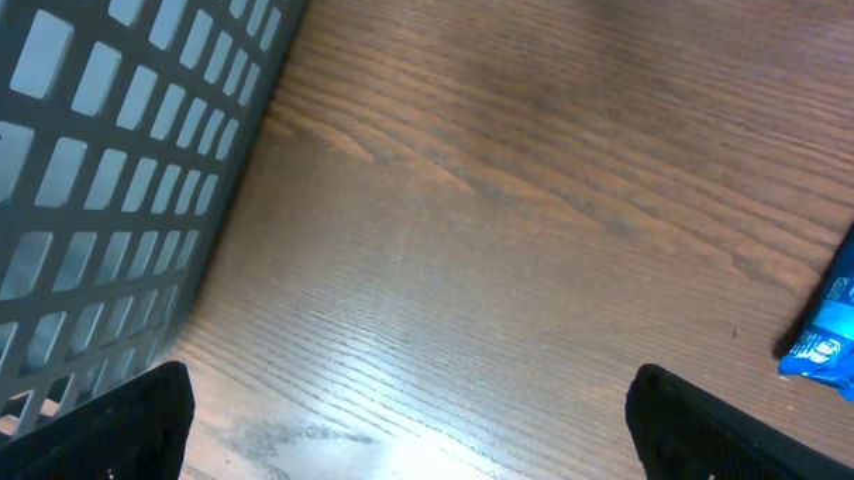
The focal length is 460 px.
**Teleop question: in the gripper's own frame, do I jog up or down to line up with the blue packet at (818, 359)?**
Down.

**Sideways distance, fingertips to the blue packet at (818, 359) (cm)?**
24cm to the right.

